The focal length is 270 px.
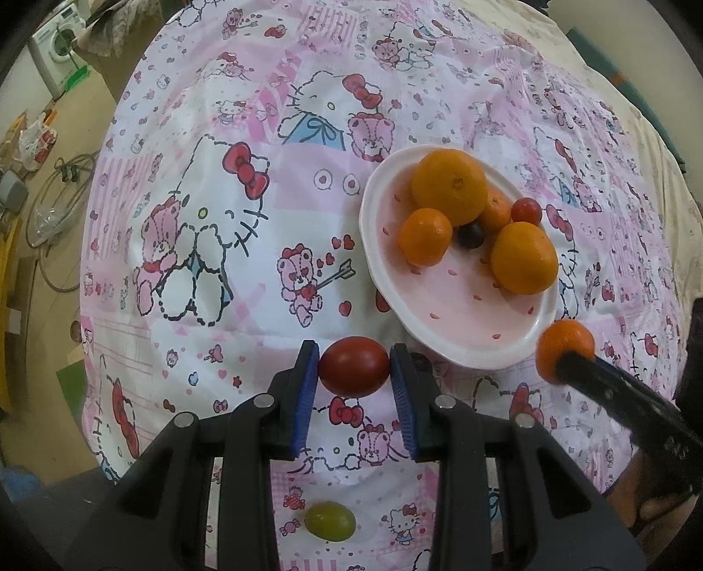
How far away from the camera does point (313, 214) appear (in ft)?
0.603

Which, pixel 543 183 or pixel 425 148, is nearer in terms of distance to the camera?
pixel 425 148

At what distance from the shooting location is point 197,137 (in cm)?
16.4

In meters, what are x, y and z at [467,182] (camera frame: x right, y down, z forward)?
(0.083, -0.072, 0.175)

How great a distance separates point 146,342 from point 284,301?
0.098m

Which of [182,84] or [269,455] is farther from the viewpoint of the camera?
[182,84]

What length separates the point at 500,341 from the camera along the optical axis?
0.606ft

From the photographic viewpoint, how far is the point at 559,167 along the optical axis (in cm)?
27.2

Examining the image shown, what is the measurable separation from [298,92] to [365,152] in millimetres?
98

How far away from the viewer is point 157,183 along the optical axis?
0.162 metres

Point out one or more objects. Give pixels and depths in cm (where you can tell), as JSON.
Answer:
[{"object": "red cherry tomato", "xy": [354, 366], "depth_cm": 11.1}, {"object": "green grape", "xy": [330, 522]}, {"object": "dark grape", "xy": [470, 234], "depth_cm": 20.6}, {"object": "washing machine", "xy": [57, 48]}, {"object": "Hello Kitty tablecloth", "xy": [211, 246], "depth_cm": 15.0}, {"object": "pink plate", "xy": [461, 343], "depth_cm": 17.4}]

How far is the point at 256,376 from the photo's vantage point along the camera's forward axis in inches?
5.88

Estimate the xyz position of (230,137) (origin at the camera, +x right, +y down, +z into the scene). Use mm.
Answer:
(-92, -109, 168)

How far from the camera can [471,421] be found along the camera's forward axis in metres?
0.063

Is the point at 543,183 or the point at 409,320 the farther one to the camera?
the point at 543,183

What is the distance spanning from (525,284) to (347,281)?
0.459 ft

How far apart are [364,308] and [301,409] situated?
108 millimetres

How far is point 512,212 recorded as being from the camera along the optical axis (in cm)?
20.9
